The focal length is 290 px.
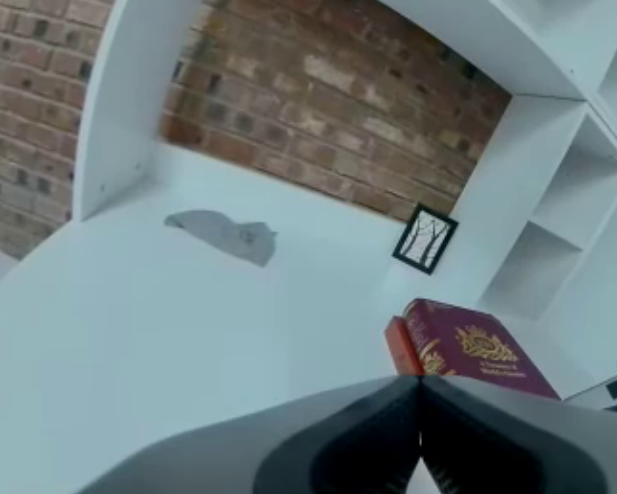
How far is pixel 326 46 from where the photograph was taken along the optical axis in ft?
1.860

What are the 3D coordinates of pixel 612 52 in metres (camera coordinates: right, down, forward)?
(0.525, -0.380, 0.273)

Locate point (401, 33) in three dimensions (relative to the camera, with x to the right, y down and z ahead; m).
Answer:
(0.177, -0.490, 0.544)

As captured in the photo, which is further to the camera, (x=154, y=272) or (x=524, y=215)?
(x=524, y=215)

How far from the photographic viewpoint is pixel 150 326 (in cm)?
31.6

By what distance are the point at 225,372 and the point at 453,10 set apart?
60.3 cm

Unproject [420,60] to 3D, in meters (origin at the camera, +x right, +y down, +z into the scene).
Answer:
(0.235, -0.446, 0.572)

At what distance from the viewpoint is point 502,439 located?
0.054 m

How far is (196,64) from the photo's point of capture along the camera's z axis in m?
0.583

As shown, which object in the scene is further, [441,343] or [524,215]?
[524,215]

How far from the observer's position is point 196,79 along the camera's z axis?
59.7 centimetres

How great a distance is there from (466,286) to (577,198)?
41.5 cm

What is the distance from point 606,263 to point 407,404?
109.1 centimetres

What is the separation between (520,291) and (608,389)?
57.1cm

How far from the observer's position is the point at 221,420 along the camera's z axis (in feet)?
0.827

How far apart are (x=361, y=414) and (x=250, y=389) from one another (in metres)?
0.242

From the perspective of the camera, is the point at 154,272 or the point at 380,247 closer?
the point at 154,272

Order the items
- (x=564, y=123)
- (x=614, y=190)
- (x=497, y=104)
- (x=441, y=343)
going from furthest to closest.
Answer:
(x=497, y=104) > (x=614, y=190) > (x=564, y=123) > (x=441, y=343)

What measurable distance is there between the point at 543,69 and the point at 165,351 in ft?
2.265

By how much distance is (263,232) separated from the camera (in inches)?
21.45

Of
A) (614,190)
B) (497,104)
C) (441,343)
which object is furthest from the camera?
(497,104)

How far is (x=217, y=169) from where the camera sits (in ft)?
1.995

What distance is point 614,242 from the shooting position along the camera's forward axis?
615mm
